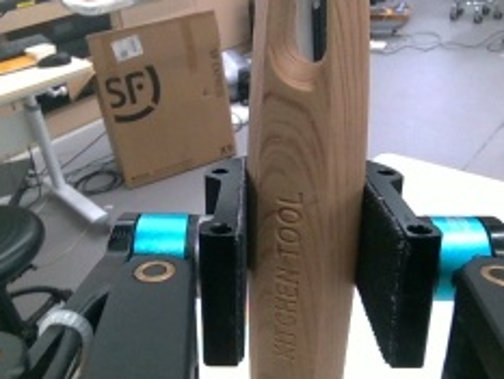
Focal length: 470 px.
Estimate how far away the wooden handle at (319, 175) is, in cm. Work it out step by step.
True size ≈ 2.2 cm
Endpoints: (249, 175), (364, 175)
Apparent size = 364 - 249 = 115 px
Depth = focal length · true size / apparent size = 470 · 2.2 / 115 = 9.0 cm
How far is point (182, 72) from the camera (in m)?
1.898
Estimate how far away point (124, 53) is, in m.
1.765
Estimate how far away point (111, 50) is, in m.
1.742
